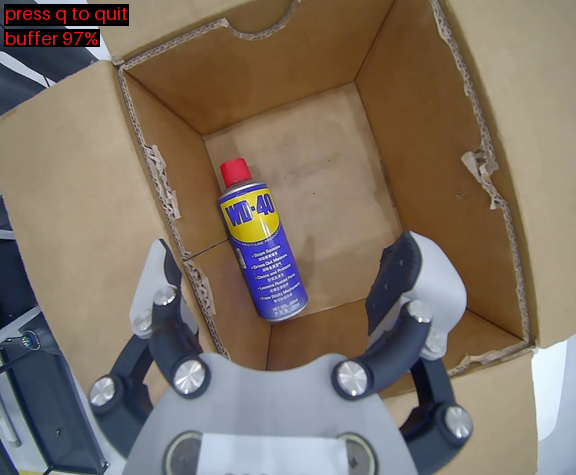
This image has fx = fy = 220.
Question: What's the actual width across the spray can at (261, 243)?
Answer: approximately 63mm

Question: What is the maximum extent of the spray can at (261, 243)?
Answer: approximately 195mm

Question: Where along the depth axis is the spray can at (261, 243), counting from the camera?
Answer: approximately 239mm

